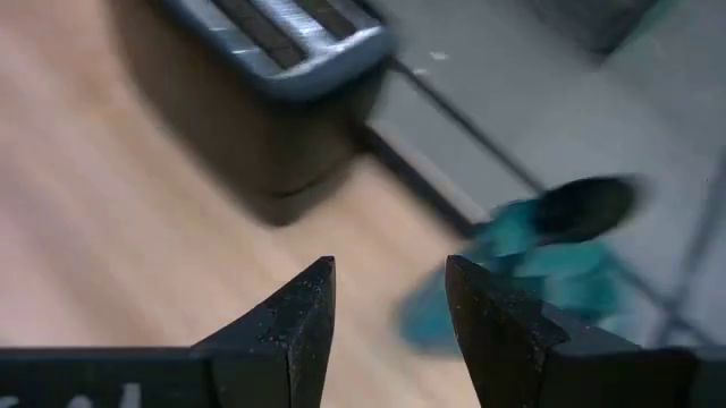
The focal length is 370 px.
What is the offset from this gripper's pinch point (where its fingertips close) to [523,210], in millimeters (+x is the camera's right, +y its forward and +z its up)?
(84, 103, 16)

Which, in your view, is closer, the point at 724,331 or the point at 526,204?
the point at 526,204

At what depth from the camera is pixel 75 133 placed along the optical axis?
1.046ft

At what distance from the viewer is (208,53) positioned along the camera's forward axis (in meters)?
0.21

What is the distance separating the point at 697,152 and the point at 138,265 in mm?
2291

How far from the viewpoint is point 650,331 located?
122.4cm

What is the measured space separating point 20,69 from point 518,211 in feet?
1.43

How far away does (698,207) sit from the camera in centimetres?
155.1

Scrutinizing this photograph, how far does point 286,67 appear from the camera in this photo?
203mm

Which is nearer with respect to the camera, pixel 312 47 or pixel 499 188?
pixel 312 47

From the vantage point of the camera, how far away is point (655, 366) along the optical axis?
0.04 meters

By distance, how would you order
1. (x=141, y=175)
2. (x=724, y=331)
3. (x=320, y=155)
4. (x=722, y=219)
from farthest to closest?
(x=722, y=219) → (x=724, y=331) → (x=141, y=175) → (x=320, y=155)

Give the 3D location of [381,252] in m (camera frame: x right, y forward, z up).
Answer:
(0.020, 0.340, -0.042)

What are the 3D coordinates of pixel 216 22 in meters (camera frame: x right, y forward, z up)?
(-0.081, 0.206, 0.104)

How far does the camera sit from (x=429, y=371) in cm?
30.3

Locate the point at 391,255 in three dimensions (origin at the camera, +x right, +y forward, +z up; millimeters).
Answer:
(30, 341, -45)

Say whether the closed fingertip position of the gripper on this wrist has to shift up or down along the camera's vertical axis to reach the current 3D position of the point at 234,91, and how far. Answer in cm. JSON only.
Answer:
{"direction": "up", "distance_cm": 8.8}

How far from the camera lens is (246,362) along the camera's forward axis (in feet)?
0.15

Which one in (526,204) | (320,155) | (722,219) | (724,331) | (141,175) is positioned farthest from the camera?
(722,219)

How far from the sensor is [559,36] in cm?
188.3

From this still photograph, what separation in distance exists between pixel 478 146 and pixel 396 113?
344mm

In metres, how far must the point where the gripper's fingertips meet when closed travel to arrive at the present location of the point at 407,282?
0.23

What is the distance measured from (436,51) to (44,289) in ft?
5.42

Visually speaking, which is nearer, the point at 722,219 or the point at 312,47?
the point at 312,47

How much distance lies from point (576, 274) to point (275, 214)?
0.740 ft

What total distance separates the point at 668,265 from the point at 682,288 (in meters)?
0.09

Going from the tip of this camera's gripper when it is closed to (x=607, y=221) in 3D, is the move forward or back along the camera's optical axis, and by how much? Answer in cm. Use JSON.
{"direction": "forward", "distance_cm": 9.9}
